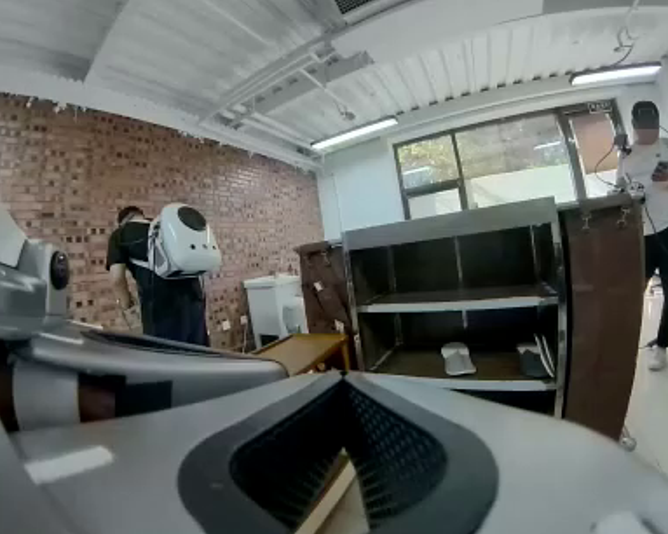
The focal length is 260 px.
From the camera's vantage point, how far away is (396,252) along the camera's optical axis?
4.484 feet

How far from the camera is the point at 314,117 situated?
326.9cm

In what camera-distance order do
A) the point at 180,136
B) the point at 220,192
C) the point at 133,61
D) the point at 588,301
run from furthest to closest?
the point at 220,192 → the point at 180,136 → the point at 133,61 → the point at 588,301

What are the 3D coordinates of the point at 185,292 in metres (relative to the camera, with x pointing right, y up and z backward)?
(-0.826, -0.150, -1.377)

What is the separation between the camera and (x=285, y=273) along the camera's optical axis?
3.558 m

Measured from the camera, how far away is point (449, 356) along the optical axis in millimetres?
1050

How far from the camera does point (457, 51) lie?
209.6cm

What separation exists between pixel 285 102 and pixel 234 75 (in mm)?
611

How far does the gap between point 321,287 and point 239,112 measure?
242.3 centimetres

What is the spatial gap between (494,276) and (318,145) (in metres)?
2.875

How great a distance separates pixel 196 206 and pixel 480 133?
3919mm

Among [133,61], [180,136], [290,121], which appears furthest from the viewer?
[290,121]

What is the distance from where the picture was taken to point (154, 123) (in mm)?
2049

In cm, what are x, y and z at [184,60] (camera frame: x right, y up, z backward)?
(-137.5, 181.4, -178.5)

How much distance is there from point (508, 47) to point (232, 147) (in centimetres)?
338.9

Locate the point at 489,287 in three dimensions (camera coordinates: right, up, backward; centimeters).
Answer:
(64.3, -9.2, -99.7)

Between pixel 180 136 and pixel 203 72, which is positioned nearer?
pixel 203 72

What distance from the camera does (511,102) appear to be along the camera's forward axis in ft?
9.240

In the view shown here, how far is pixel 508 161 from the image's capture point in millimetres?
3155

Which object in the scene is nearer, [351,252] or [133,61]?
[351,252]

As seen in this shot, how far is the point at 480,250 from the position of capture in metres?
1.135

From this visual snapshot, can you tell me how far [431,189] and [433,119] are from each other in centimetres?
104.3

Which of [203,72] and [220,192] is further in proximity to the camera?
[220,192]
